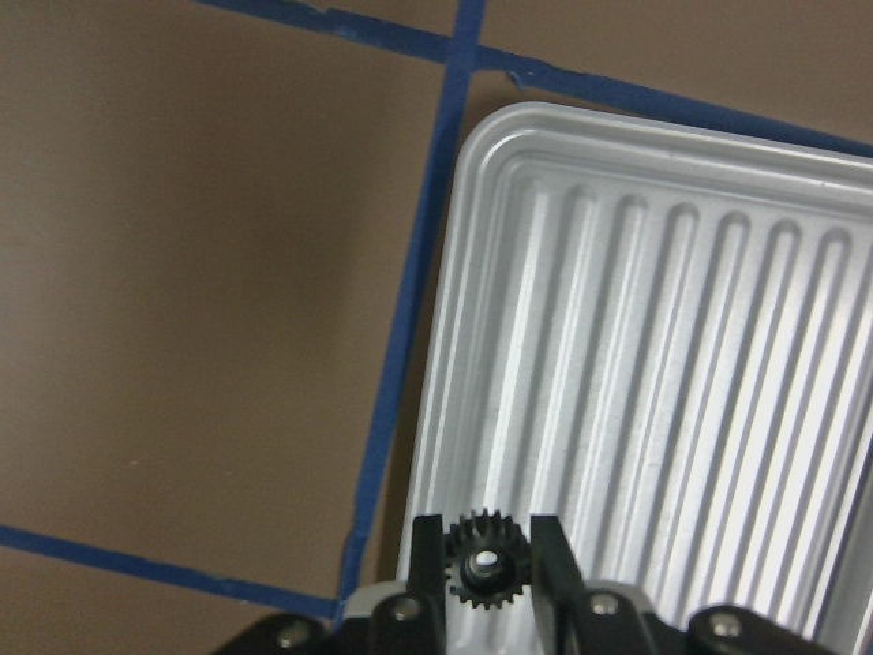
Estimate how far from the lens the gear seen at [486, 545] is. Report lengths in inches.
around 5.8 in
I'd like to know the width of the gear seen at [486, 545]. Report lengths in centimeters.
around 1.7 cm
